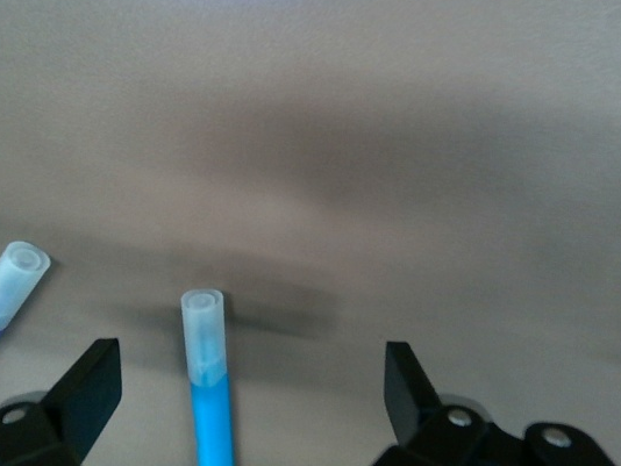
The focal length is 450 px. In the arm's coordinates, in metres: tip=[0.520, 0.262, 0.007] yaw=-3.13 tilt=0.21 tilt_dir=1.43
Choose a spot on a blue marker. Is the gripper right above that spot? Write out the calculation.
Blue marker: pixel (209, 373)
Where the gripper would land: (260, 331)
Gap right in the picture: about -0.019 m
Gap up in the picture: about -0.013 m
Picture right, in the arm's axes = (cos(yaw), sin(yaw)) = (cos(-3.13), sin(-3.13)) = (-1.000, -0.012)
Picture up, in the arm's axes = (-sin(yaw), cos(yaw)) = (0.012, -1.000)
Move = gap right * picture right + gap up * picture up = -0.019 * (-1.000, -0.012) + (-0.013) * (0.012, -1.000) = (0.019, 0.013) m
Goal = tip + move = (0.520, 0.262) + (0.019, 0.013) = (0.539, 0.275) m
Distance to move = sqrt(0.019^2 + 0.013^2) = 0.023 m
Lined up (within 0.02 m)? 0.023 >= 0.02, so no
